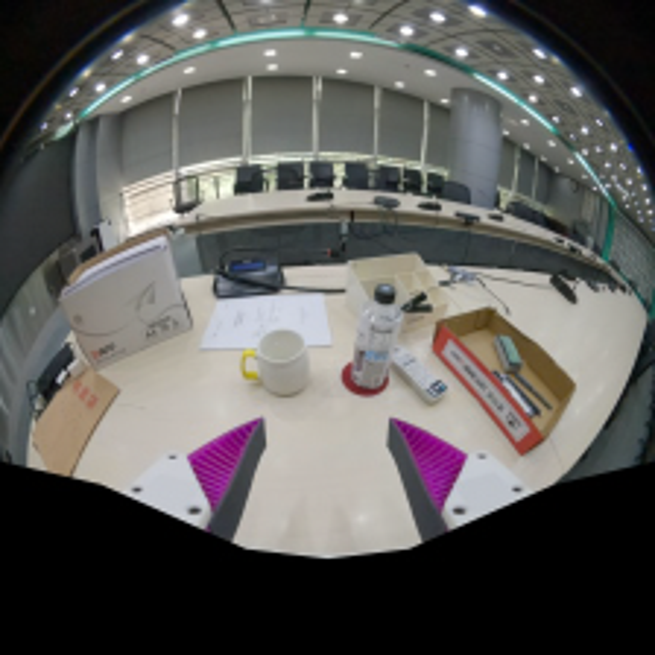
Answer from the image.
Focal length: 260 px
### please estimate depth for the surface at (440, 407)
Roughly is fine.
42 cm

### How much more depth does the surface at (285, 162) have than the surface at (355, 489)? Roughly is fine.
363 cm

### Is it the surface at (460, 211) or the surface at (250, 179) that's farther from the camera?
The surface at (250, 179)

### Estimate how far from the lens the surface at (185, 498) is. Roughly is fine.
6 cm

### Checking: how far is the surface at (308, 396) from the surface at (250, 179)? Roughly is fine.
425 cm

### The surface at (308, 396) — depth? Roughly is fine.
44 cm

